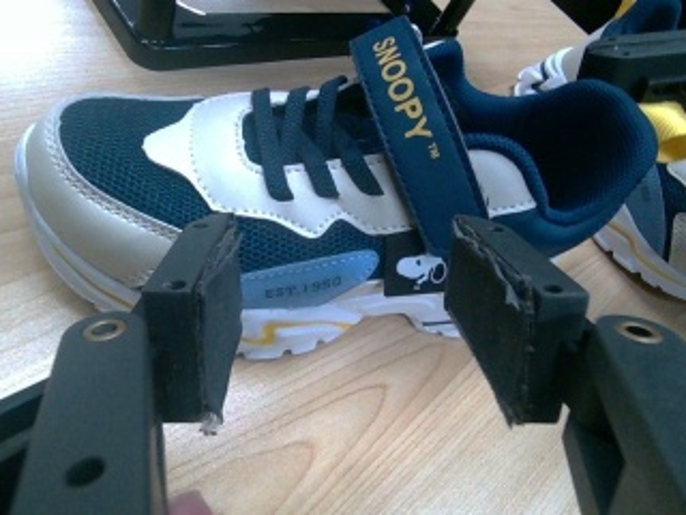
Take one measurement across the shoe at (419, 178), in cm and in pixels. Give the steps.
True span ≈ 18.8 cm
Opposite edges: (56, 267), (643, 124)
Apparent span = √((643 - 56)² + (267 - 124)²) = 604 px
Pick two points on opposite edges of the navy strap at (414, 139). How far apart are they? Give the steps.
True span ≈ 2.2 cm
Opposite edges: (386, 150), (454, 124)
Apparent span = √((454 - 386)² + (150 - 124)²) = 73 px
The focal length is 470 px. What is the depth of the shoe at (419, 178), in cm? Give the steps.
Distance from the camera = focal length × true span / apparent span = 470 × 18.8 / 604 = 14.6 cm
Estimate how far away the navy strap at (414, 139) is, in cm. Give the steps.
Distance from the camera = focal length × true span / apparent span = 470 × 2.2 / 73 = 14.2 cm
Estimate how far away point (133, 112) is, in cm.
15.4
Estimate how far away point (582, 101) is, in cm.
15.5
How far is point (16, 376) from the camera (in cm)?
13.9
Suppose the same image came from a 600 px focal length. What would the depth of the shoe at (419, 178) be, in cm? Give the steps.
Distance from the camera = focal length × true span / apparent span = 600 × 18.8 / 604 = 18.7 cm
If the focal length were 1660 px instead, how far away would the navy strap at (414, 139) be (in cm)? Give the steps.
Distance from the camera = focal length × true span / apparent span = 1660 × 2.2 / 73 = 50.0 cm
